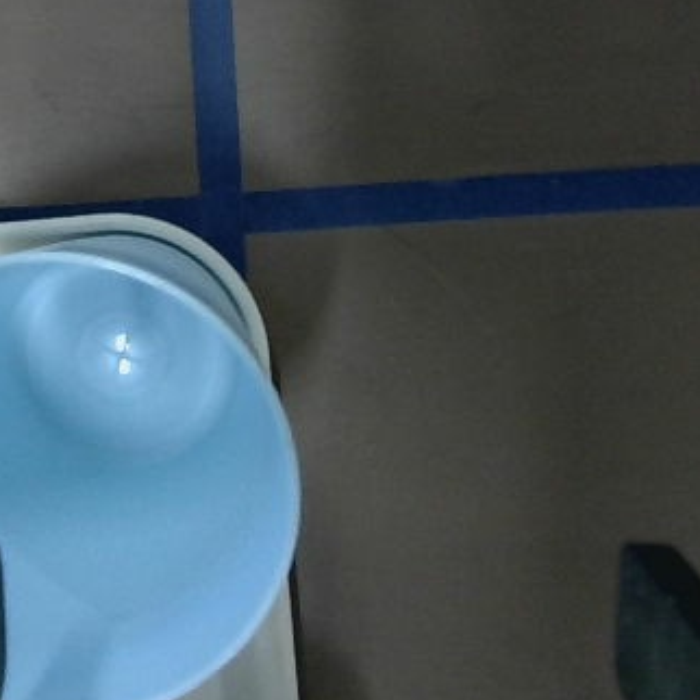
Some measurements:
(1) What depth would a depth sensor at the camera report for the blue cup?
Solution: Looks like 24.1 cm.
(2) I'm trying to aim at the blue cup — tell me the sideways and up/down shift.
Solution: Slide 5.5 cm left and 0.0 cm up.
